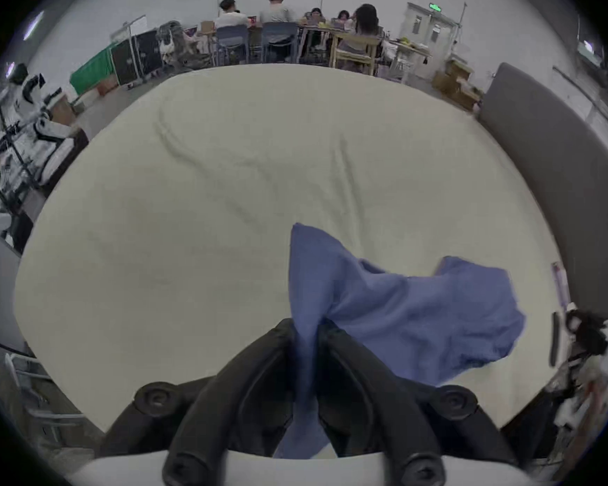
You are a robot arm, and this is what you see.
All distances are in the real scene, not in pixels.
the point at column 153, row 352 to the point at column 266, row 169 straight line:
13.3 in
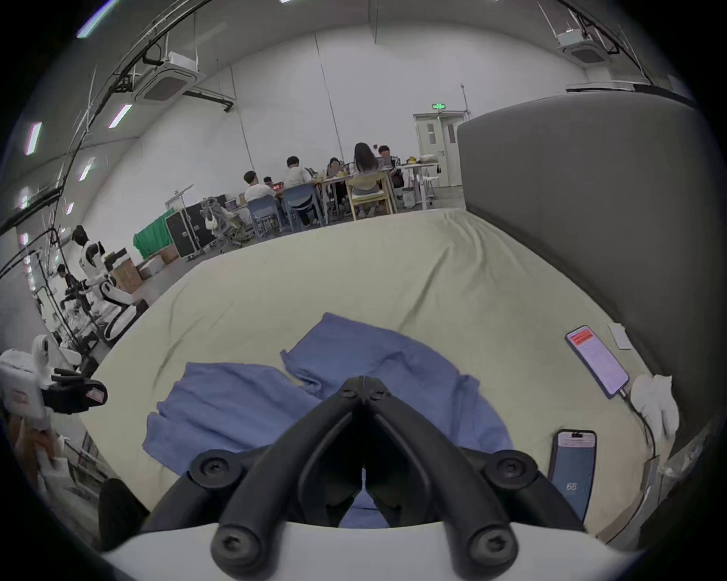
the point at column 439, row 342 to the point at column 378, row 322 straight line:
5.5 in
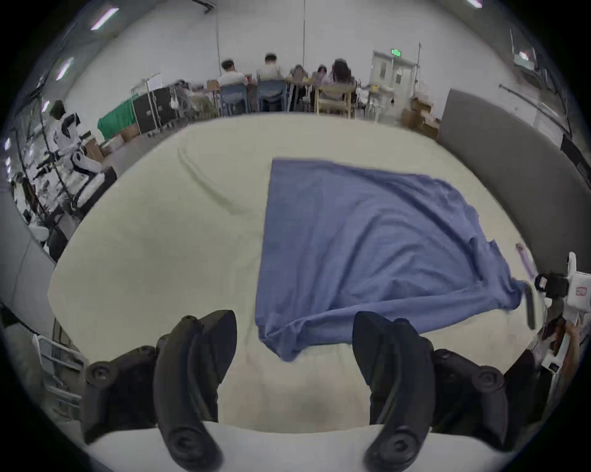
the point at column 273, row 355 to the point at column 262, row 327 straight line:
1.6 in
